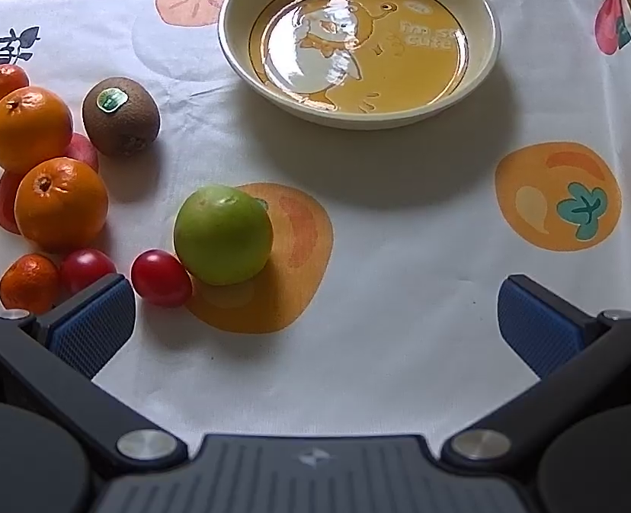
the point at (210, 344) depth (from camera) ... 30.5 cm.
the point at (186, 71) depth (from camera) ... 39.6 cm.
the point at (224, 122) depth (from camera) ... 37.3 cm.
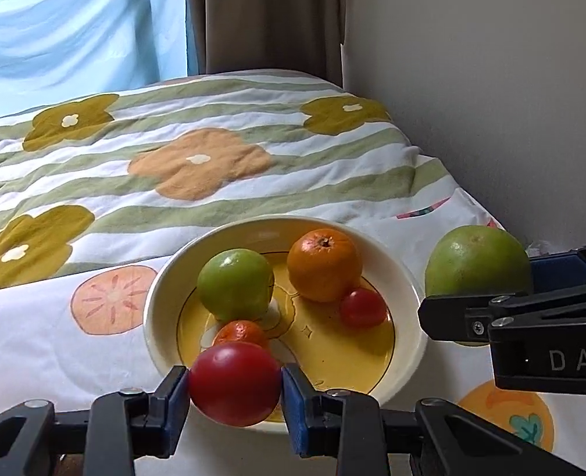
the point at (152, 154) depth (from camera) ... 90.4 cm.
the point at (190, 356) depth (from camera) ... 29.2 cm.
the point at (443, 242) depth (from camera) ... 18.3 cm.
